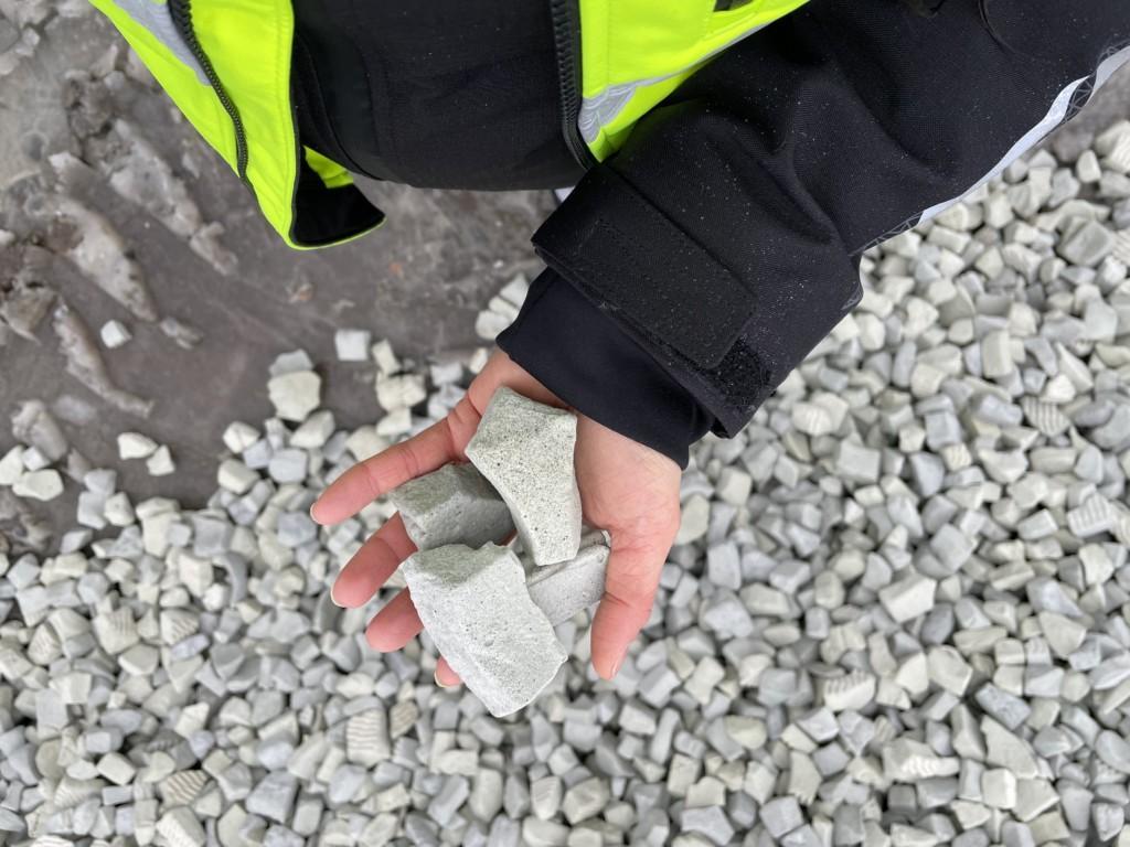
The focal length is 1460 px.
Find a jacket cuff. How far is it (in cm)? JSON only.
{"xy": [603, 371], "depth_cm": 62.2}
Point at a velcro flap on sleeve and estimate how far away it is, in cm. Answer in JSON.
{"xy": [645, 268], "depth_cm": 59.9}
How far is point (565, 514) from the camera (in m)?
0.661
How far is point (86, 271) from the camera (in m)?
0.881
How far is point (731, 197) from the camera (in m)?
0.593
